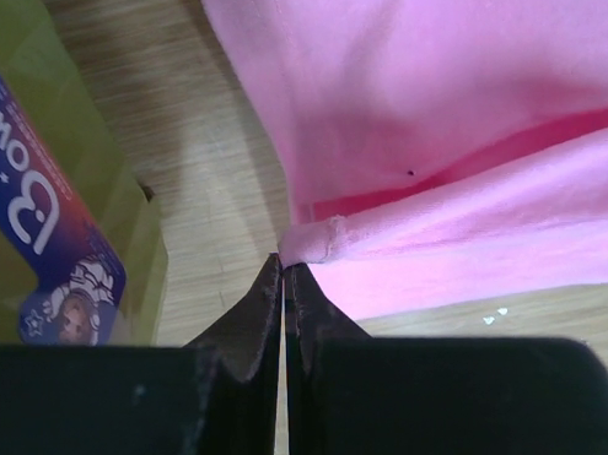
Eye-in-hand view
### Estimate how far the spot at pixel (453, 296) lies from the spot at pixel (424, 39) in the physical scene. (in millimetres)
Just about 140mm.

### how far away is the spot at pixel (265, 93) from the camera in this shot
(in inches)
I'd estimate 6.7in.

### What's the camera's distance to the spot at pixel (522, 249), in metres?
Roughly 0.226m from the viewpoint.

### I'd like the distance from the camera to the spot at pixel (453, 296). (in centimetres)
I'd estimate 25.6cm.

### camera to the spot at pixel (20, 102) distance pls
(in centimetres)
Approximately 11.2cm.

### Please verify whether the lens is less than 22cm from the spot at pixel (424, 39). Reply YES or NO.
YES

